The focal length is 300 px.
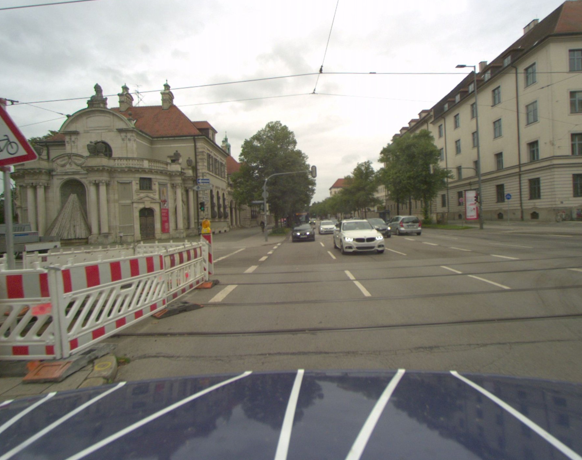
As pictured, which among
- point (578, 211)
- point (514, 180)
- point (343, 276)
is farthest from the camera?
point (514, 180)

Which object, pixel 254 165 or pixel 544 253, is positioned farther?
pixel 254 165

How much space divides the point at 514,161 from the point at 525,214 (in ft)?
21.6

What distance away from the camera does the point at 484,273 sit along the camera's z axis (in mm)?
8348

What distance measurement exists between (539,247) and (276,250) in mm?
13689

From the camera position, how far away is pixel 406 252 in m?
14.1

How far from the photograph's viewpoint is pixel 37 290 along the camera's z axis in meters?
3.08

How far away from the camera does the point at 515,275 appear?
792 centimetres

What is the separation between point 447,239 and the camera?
20896 mm

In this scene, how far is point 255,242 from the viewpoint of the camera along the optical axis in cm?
2484

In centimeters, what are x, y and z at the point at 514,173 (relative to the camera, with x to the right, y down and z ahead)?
(2644, -668, 3403)

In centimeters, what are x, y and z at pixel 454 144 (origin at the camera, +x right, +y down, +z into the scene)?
(2668, -1397, 4702)

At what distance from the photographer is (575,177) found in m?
28.3

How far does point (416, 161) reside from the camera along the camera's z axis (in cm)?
3703

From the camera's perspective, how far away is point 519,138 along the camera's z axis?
108 feet

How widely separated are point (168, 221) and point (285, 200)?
12.6 m

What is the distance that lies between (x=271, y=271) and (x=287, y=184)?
75.6 feet

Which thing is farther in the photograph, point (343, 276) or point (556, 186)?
point (556, 186)

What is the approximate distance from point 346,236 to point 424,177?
91.9ft

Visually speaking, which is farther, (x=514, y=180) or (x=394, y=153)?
(x=394, y=153)

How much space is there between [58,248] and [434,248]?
2438 centimetres

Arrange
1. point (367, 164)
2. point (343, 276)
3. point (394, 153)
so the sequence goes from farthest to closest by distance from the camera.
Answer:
point (367, 164) > point (394, 153) > point (343, 276)

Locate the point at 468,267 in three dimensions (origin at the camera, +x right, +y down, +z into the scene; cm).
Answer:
(577, 120, 950)
